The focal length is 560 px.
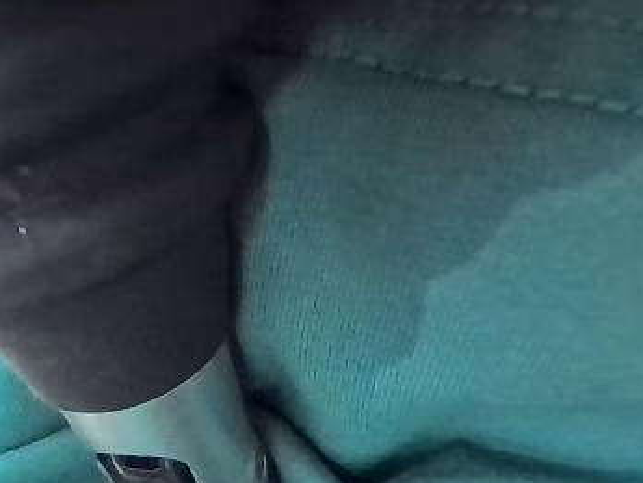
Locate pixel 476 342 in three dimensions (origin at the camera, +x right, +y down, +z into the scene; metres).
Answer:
(0.018, 0.012, 0.070)

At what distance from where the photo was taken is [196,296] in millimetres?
65

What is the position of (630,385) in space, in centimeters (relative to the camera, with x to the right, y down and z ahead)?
(3.5, 1.7, 7.0)

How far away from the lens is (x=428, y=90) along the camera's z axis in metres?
0.065

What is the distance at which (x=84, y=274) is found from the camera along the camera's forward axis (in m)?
0.057

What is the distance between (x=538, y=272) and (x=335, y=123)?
0.028 m

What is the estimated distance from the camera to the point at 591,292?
6.7 cm

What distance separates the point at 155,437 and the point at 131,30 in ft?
0.159

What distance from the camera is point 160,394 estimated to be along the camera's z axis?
0.215 ft

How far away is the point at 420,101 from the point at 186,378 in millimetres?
41

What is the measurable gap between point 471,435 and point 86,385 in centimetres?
5.1

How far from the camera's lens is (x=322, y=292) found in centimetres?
6.8

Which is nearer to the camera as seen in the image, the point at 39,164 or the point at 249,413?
the point at 39,164

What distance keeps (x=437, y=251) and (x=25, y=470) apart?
6.8 centimetres

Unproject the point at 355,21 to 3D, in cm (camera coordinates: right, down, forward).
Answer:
(0.3, -2.4, 6.6)

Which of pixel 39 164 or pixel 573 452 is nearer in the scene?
pixel 39 164

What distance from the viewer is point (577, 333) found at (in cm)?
6.8

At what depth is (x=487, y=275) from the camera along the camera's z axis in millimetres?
67

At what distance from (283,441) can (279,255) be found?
0.030 m

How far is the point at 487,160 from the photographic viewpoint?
64 mm
